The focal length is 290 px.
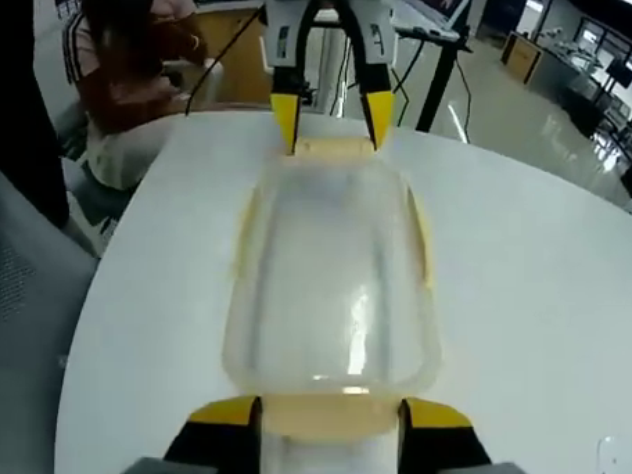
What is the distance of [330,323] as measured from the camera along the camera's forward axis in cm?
19.5

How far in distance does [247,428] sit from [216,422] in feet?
0.039

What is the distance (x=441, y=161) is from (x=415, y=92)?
6.803 feet

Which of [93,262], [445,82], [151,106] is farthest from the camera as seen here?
[151,106]

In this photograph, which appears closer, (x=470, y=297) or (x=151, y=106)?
(x=470, y=297)

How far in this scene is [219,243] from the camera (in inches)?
10.57

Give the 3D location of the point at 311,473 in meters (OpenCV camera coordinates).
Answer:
(-0.005, 0.170, 0.160)

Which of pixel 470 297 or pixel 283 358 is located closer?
pixel 283 358

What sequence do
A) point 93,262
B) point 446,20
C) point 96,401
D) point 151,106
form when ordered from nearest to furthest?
point 96,401, point 93,262, point 446,20, point 151,106

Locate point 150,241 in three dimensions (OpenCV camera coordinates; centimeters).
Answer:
(-16.9, 0.2, 26.4)

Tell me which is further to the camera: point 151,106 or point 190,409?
point 151,106

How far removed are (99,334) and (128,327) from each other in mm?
35

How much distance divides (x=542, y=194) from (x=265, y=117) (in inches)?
18.02

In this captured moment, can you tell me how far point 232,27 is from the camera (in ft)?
3.967

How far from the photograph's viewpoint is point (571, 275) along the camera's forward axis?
28.3cm

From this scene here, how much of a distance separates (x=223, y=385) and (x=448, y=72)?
708mm

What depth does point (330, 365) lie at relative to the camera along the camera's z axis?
17.6 centimetres

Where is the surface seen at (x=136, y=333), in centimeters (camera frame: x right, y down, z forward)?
(-15.7, 8.1, 20.9)

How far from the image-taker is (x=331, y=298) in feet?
0.685

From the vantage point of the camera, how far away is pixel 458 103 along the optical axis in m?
2.162

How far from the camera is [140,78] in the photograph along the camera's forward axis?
61.7 cm

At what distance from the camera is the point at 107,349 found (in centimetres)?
19.6

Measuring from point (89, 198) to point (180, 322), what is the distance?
734 mm
